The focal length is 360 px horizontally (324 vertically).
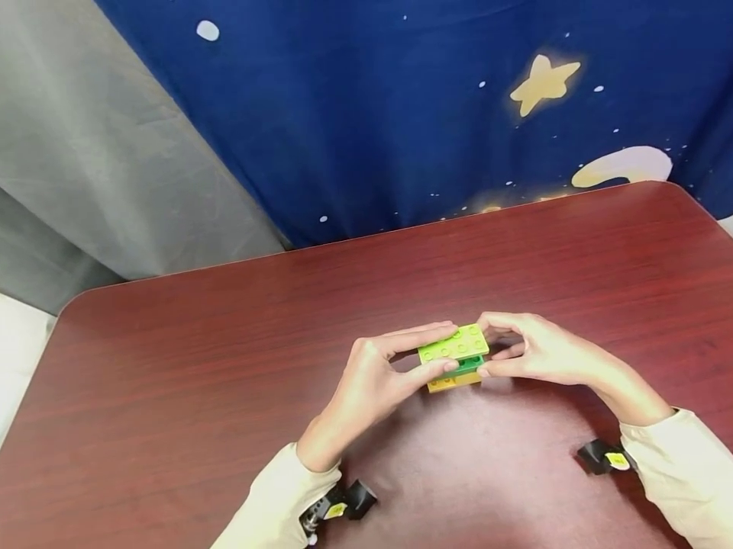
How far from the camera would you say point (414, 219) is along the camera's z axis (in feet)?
1.884

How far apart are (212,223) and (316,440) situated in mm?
351

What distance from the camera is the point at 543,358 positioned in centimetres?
32.2

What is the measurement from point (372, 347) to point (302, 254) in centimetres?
31.9

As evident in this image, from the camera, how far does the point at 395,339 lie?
1.034ft

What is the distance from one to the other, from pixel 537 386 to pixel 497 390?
46 millimetres

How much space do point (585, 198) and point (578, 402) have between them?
351 millimetres

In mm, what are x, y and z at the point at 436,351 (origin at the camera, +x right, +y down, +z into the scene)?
(65, 79, 330)

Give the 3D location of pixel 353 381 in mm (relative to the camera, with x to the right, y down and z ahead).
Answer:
(-11, 101, 308)

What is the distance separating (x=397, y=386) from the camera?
308 mm

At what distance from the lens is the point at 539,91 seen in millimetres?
394

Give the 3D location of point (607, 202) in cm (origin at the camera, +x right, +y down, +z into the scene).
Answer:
(37.3, -12.4, 53.1)

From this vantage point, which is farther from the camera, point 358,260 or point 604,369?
point 358,260

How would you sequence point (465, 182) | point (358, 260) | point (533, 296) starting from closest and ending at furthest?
1. point (533, 296)
2. point (465, 182)
3. point (358, 260)

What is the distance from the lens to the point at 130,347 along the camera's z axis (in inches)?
21.04

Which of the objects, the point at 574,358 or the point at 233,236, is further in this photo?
the point at 233,236

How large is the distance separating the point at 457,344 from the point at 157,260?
0.496 metres

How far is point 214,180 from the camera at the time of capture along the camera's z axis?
445 millimetres

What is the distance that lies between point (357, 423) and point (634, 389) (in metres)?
0.232

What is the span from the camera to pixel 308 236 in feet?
1.885

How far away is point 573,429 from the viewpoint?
1.200 feet

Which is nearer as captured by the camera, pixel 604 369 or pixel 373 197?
pixel 604 369

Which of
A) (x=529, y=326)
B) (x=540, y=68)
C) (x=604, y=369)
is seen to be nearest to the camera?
(x=604, y=369)
